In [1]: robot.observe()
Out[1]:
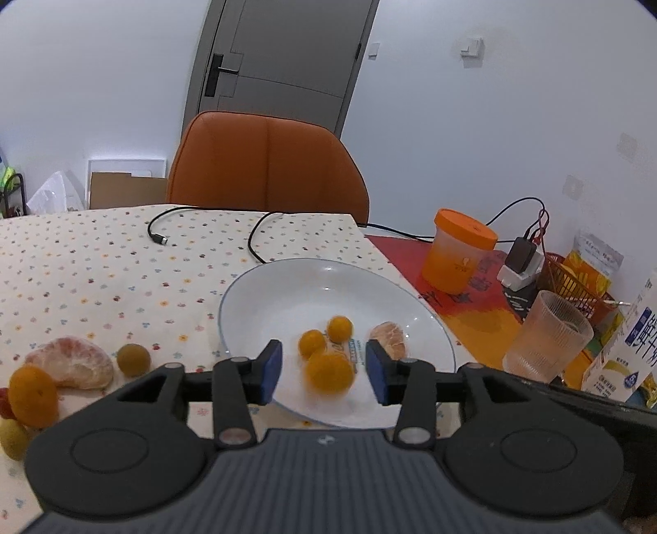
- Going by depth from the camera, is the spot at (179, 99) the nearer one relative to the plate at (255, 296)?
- no
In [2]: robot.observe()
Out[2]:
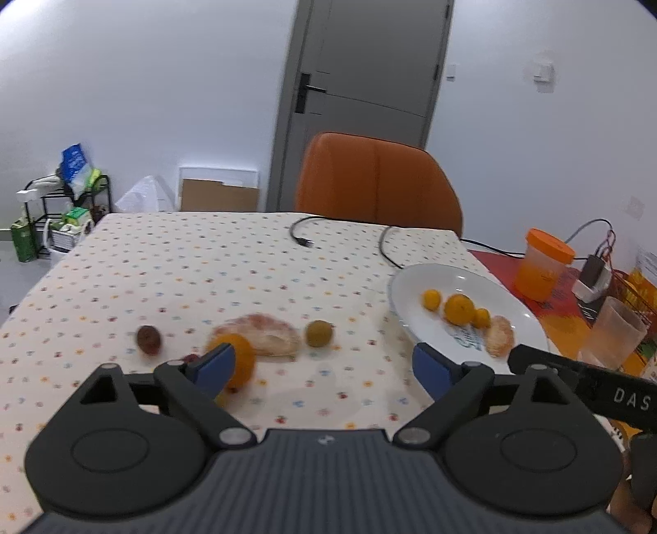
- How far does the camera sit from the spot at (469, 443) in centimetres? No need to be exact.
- 5 cm
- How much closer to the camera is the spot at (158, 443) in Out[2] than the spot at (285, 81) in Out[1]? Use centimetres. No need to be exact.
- 130 cm
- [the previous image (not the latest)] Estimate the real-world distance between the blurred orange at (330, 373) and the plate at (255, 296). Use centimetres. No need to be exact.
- 12 cm
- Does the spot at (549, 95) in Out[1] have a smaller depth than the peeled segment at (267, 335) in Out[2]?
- no
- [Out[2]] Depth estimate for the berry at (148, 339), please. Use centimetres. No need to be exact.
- 22 cm
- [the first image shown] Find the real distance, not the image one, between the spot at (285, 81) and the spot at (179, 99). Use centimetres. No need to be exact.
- 55 cm
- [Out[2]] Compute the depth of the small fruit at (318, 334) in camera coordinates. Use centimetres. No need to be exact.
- 27 cm
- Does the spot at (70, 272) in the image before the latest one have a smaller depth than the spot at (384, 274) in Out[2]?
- yes
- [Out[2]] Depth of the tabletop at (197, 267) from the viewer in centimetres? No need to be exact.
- 35 cm
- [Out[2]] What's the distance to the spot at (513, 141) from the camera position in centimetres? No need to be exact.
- 97 cm
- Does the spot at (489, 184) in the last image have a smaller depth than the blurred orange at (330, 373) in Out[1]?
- no
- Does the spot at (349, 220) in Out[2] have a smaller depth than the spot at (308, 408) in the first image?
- no
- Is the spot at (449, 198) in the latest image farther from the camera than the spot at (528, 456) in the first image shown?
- yes
